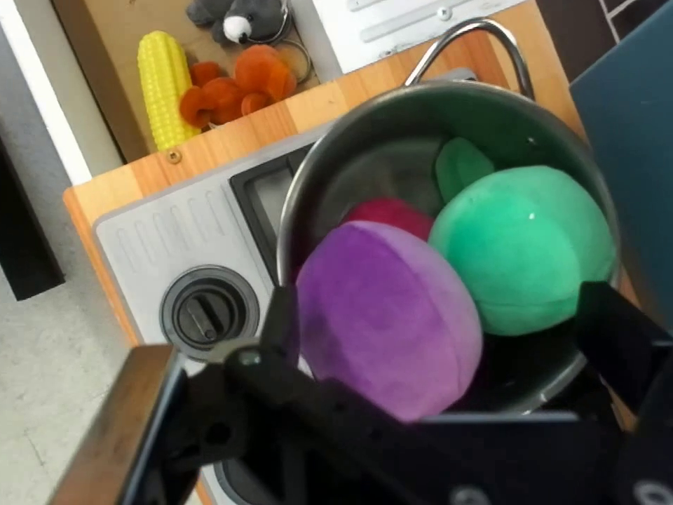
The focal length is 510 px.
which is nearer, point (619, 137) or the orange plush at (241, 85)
point (619, 137)
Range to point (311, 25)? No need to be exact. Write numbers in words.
three hundred fourteen millimetres
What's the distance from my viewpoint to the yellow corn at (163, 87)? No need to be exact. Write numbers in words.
three hundred forty millimetres
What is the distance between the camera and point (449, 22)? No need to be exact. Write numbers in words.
two hundred ninety-three millimetres
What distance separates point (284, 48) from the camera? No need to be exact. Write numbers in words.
three hundred sixty-two millimetres
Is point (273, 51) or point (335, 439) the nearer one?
point (335, 439)
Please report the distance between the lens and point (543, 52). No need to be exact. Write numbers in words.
two hundred eighty-seven millimetres
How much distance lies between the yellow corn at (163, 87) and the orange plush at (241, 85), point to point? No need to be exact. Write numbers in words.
fifty-three millimetres
